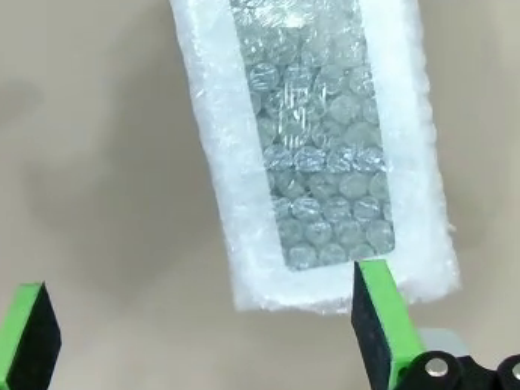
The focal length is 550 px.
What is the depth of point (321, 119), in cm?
17.7
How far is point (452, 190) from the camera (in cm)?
23.2
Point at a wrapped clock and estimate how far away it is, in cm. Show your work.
Location: (305, 86)
Edges: (191, 100), (424, 61)
Apparent span = √((424 − 191)² + (100 − 61)²) = 236 px
Physical span ≈ 8.0 cm
Distance = focal length × physical span ÷ apparent span = 550 × 8.0 ÷ 236 = 18.6 cm
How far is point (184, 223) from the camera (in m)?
0.250
